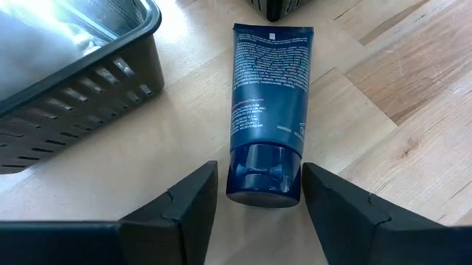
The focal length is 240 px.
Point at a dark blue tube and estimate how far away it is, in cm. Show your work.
Position in the image: (267, 110)
Endpoints: (231, 114), (306, 118)
Apparent size = √((306 - 231)² + (118 - 114)²) = 75 px
Actual size ≈ 3.1 cm
Depth = focal length · actual size / apparent size = 240 · 3.1 / 75 = 9.9 cm
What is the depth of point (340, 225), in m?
0.072
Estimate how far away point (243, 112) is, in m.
0.096
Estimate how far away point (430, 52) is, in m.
0.128
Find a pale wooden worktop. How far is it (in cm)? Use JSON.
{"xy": [383, 87], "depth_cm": 12.3}
